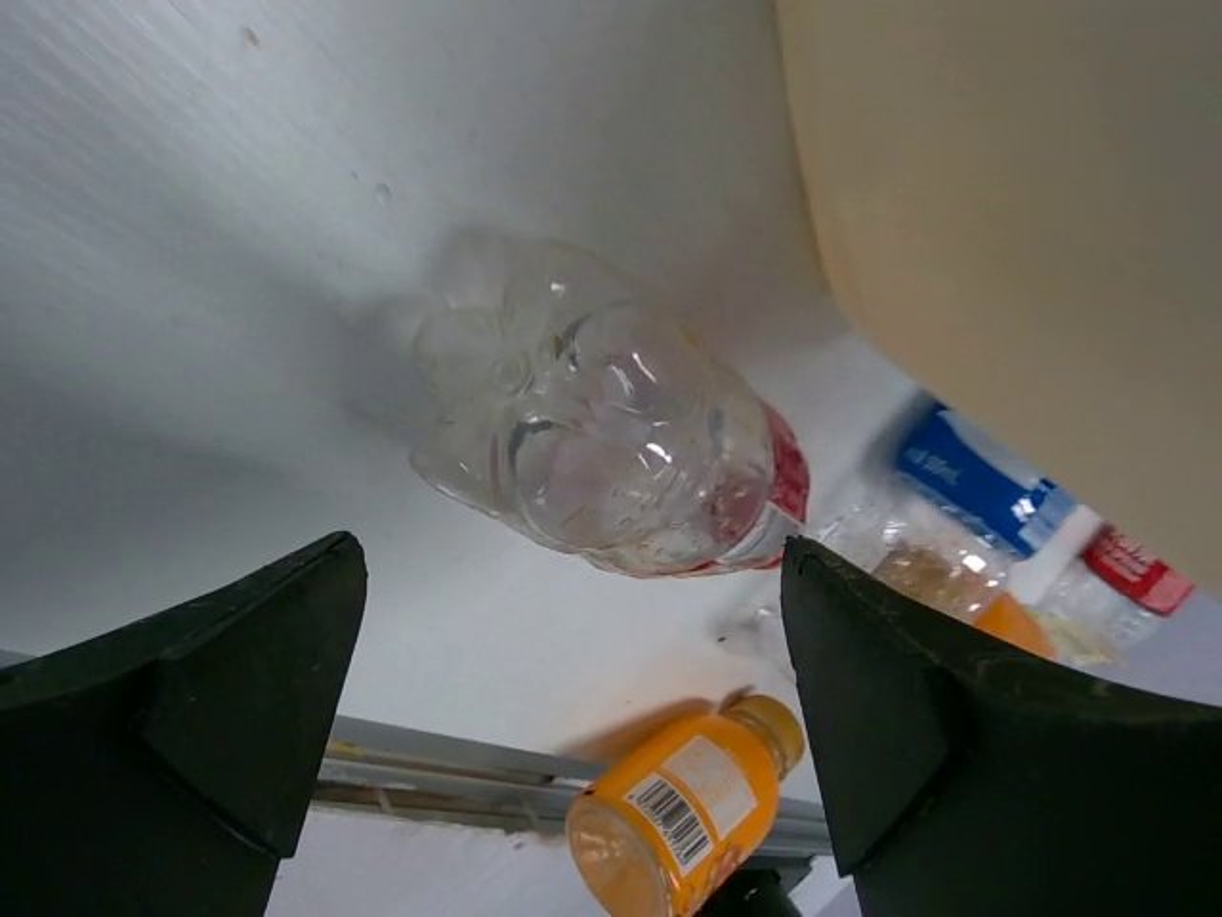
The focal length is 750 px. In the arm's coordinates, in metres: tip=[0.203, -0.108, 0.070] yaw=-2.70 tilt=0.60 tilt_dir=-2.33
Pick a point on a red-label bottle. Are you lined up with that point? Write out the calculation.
Red-label bottle: at (594, 461)
Spot straight below the gripper: (569, 550)
Error right in the image ≈ 0.004 m
Error up in the image ≈ 0.021 m
Image right, in the arm's axes = (cos(yaw), sin(yaw)) = (cos(-2.70), sin(-2.70)) = (-0.904, -0.427)
Image up, in the arm's axes = (-sin(yaw), cos(yaw)) = (0.427, -0.904)
Move = error right × image right + error up × image up = 0.004 × (-0.904, -0.427) + 0.021 × (0.427, -0.904) = (0.005, -0.021) m
Target = tip + move = (0.203, -0.108) + (0.005, -0.021) = (0.208, -0.129) m
Length of the move = √(0.005² + (-0.021)²) = 0.022 m
Lined up (within 0.02 m)? 0.022 ≥ 0.02, so no
